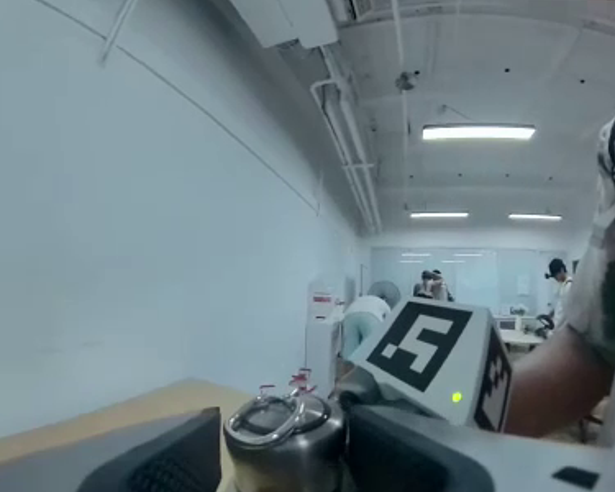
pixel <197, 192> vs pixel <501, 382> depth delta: 1.1 m
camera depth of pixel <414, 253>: 5.5 m
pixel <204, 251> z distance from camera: 1.2 m
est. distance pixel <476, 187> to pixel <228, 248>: 5.6 m
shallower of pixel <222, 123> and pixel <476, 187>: Pixel <222, 123>
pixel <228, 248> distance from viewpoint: 1.4 m
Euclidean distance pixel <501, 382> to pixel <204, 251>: 1.3 m
